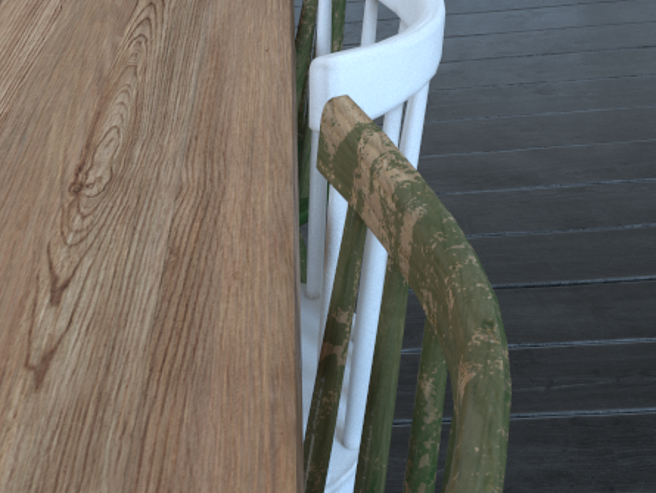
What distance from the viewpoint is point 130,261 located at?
36.2 inches

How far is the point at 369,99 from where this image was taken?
3.08 feet

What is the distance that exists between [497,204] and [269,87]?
4.56 ft

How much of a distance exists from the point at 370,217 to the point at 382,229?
0.02 meters

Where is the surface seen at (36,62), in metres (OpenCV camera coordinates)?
(-0.30, -0.18, 1.30)

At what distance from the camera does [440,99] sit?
9.77 ft

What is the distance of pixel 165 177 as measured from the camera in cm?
103

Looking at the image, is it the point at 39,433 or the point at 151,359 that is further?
the point at 151,359

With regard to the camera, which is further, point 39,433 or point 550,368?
point 550,368

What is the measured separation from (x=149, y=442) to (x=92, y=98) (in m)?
0.53

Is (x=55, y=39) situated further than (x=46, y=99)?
Yes

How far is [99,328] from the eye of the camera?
0.85 m

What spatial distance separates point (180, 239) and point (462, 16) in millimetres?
2628

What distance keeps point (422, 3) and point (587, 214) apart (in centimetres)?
144

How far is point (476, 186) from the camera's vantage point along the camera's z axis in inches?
102

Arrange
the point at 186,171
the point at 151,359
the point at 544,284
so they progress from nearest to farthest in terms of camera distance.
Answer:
1. the point at 151,359
2. the point at 186,171
3. the point at 544,284

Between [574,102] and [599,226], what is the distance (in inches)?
22.3

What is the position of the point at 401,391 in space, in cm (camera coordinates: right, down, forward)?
(10, 21, 202)

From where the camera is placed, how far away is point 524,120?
285cm

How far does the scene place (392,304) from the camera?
815 millimetres

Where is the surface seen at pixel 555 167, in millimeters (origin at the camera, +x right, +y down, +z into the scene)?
(444, -158, 2638)

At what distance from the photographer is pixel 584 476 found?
184 centimetres

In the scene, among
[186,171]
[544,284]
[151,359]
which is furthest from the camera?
[544,284]
